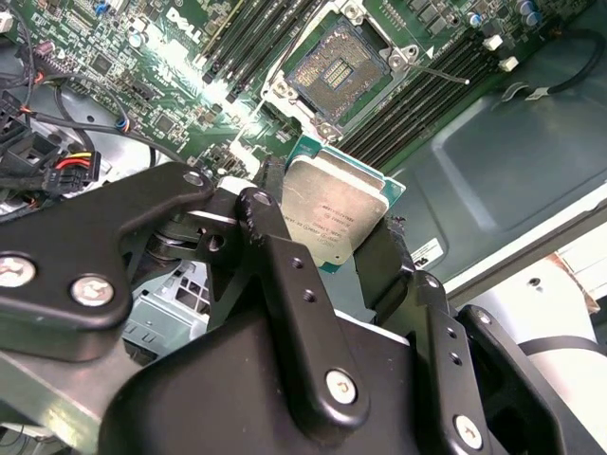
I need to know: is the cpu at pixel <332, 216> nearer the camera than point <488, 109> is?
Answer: yes
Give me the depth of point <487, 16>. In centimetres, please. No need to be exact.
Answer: roughly 25cm
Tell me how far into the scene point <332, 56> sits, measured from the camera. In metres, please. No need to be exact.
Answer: roughly 0.27m
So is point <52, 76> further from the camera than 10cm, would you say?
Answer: yes
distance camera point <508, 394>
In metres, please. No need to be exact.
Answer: roughly 0.10m
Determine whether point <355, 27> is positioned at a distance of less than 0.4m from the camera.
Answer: yes
